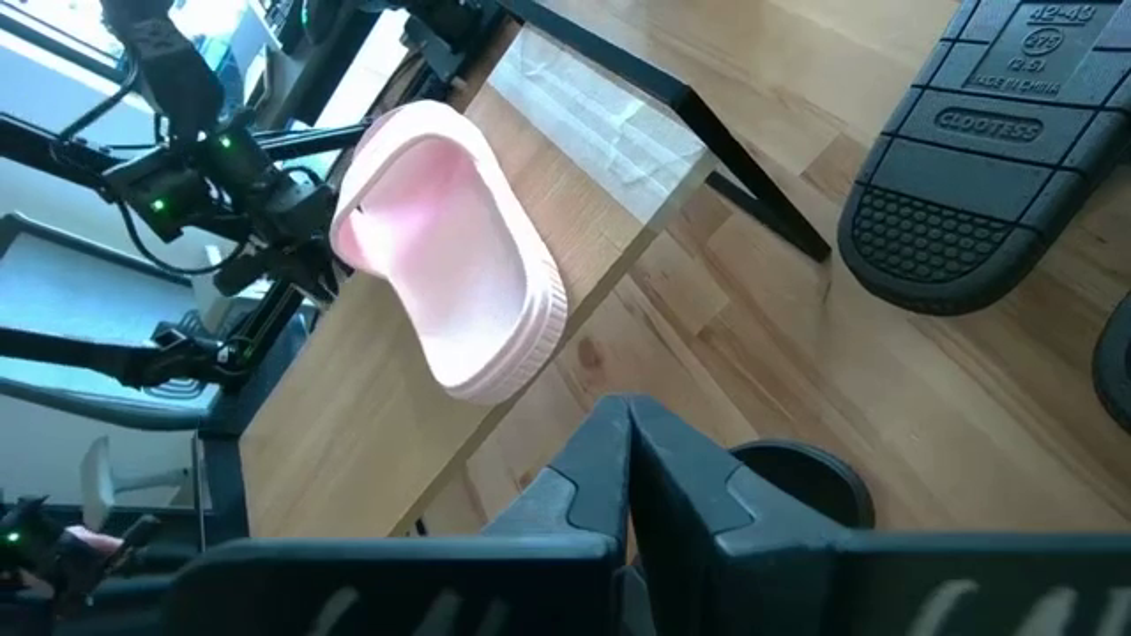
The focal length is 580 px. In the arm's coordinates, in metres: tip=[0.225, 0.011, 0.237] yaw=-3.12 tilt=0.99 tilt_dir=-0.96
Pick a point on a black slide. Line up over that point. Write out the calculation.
Black slide: pixel (1002, 140)
Where the gripper would land: (923, 509)
Offset right in the picture: about 0.075 m
Offset up in the picture: about 0.140 m
Picture right, in the arm's axes = (cos(yaw), sin(yaw)) = (cos(-3.12), sin(-3.12)) = (-1.000, -0.022)
Picture up, in the arm's axes = (-sin(yaw), cos(yaw)) = (0.022, -1.000)
Move = offset right * picture right + offset up * picture up = 0.075 * (-1.000, -0.022) + 0.140 * (0.022, -1.000) = (-0.072, -0.142) m
Goal = tip + move = (0.225, 0.011) + (-0.072, -0.142) = (0.153, -0.131) m
Distance to move = sqrt((-0.072)^2 + (-0.142)^2) = 0.159 m
Lined up before moving (within 0.02 m)? 0.159 >= 0.02, so no
